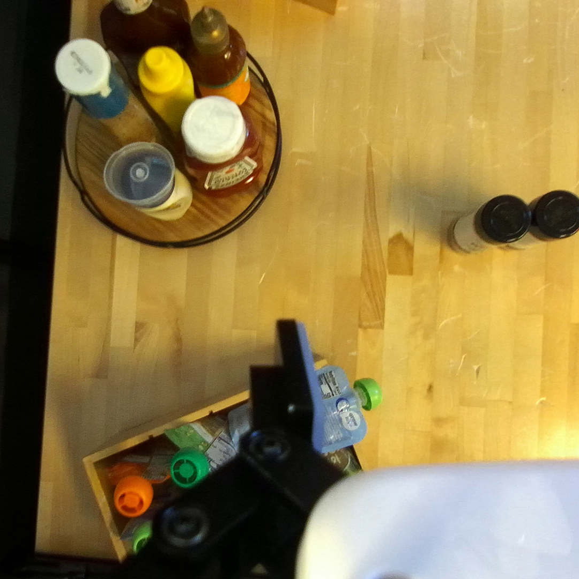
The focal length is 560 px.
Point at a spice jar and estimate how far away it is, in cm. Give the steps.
Position in the image: (494, 225)
Endpoints: (482, 205), (495, 245)
Apparent size = sqrt((495 - 482)**2 + (245 - 205)**2) = 42 px
Actual size ~ 3.9 cm
Distance from the camera = focal length * actual size / apparent size = 560 * 3.9 / 42 = 52.0 cm
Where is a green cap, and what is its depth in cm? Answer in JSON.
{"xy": [190, 465], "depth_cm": 48.5}
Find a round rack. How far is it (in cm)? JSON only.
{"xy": [218, 214], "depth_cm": 62.3}
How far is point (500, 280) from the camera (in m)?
0.62
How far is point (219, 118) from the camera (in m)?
0.47
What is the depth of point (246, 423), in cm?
57.0
